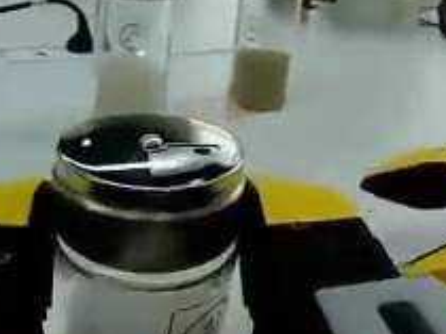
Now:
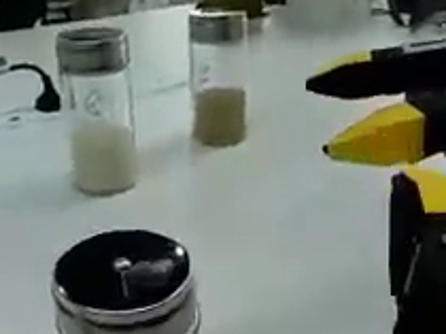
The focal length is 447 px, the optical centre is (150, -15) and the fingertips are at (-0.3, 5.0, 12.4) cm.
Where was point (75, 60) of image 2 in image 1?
out of view
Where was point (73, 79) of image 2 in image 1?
[111, 3]
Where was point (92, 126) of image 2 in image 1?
[123, 64]
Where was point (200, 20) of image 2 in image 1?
out of view
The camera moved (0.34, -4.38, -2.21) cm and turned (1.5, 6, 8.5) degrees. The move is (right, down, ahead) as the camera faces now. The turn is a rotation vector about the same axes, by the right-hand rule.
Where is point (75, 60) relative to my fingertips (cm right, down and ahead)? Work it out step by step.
Match in image 1: out of view, so can't triangulate
Estimated depth ≈ 30.3 cm
Right of the camera ≈ -5.2 cm
Down from the camera ≈ 5.2 cm
From the fingertips = (right, down, depth) - fingertips = (-5.2, 5.2, 30.3) - (-0.3, 5.0, 12.4) = (-4.9, 0.2, 17.9) cm
Would closing now pinch that exact spot? no
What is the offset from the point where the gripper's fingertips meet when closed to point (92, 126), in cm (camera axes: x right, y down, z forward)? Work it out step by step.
Match in image 1: (123, 64)
Lens distortion: too large to triangulate
Estimated depth ≈ 30.7 cm
Right of the camera ≈ -4.1 cm
Down from the camera ≈ 10.1 cm
From the fingertips = (right, down, depth) - fingertips = (-4.1, 10.1, 30.7) - (-0.3, 5.0, 12.4) = (-3.8, 5.1, 18.3) cm
Would closing now pinch that exact spot? no
